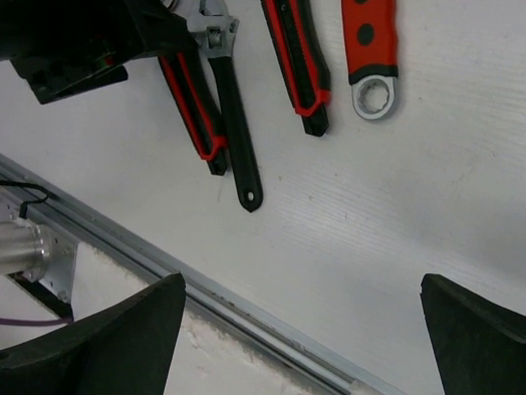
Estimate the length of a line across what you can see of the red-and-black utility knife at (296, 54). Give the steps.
Physical span: about 3.2 cm
Edge pixels: (278, 59), (320, 49)
Span in the image = sqrt((320 - 278)^2 + (59 - 49)^2) = 43 px
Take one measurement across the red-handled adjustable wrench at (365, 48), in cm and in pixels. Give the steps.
Physical span: about 3.3 cm
Edge pixels: (346, 49), (396, 47)
Span in the image = sqrt((396 - 346)^2 + (49 - 47)^2) = 50 px
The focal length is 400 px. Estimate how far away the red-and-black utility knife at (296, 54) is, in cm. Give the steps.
Depth = focal length * physical span / span in the image = 400 * 3.2 / 43 = 29.8 cm
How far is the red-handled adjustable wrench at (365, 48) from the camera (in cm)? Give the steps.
Depth = focal length * physical span / span in the image = 400 * 3.3 / 50 = 26.4 cm
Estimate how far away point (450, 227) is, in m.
0.256
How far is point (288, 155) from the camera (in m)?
0.312
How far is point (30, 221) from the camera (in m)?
0.497
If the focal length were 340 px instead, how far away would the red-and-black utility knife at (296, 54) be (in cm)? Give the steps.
Depth = focal length * physical span / span in the image = 340 * 3.2 / 43 = 25.3 cm
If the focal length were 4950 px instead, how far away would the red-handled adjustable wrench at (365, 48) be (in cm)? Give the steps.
Depth = focal length * physical span / span in the image = 4950 * 3.3 / 50 = 326.7 cm
